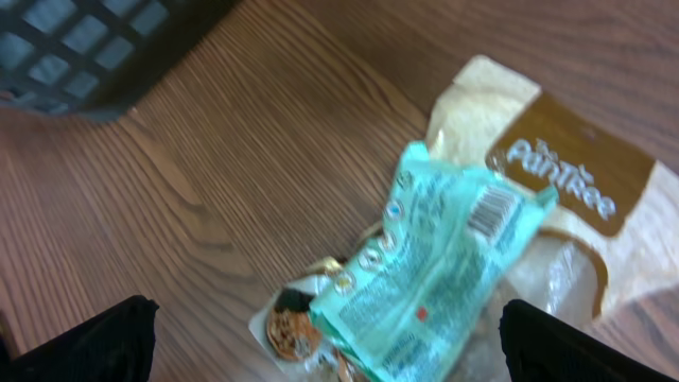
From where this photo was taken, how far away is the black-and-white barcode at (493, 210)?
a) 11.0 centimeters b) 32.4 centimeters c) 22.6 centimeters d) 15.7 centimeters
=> d
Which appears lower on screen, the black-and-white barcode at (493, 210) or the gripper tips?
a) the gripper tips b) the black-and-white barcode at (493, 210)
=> a
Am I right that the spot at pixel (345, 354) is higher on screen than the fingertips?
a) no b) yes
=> a
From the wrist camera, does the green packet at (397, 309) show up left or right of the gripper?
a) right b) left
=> a
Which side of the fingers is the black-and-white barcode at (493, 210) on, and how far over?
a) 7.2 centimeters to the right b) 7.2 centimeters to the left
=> a
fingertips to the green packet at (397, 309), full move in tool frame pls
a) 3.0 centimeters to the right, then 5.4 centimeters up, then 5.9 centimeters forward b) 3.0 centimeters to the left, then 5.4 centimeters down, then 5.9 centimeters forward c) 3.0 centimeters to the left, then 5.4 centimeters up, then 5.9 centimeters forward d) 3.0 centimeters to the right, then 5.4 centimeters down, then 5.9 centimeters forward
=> d
